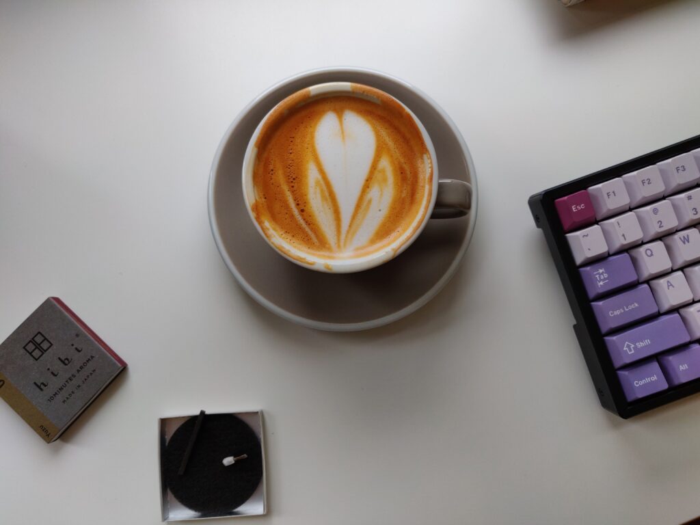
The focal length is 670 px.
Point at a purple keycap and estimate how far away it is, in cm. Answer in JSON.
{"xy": [647, 340], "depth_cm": 35.4}
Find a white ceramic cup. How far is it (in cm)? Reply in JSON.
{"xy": [433, 206], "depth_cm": 32.9}
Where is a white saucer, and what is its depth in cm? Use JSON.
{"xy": [343, 288], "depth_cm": 36.3}
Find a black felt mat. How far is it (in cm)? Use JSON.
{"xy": [209, 467], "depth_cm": 37.3}
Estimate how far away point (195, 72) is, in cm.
39.0
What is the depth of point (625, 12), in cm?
40.1
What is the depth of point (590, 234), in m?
0.355
